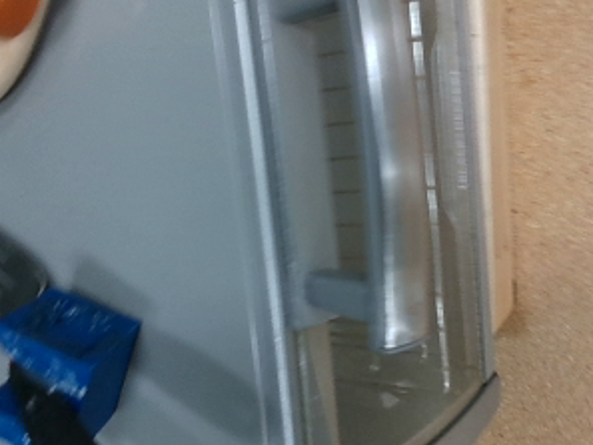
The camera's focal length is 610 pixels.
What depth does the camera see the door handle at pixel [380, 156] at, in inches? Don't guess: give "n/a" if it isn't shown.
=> 7.0
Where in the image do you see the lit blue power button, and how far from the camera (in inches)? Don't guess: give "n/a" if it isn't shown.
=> n/a
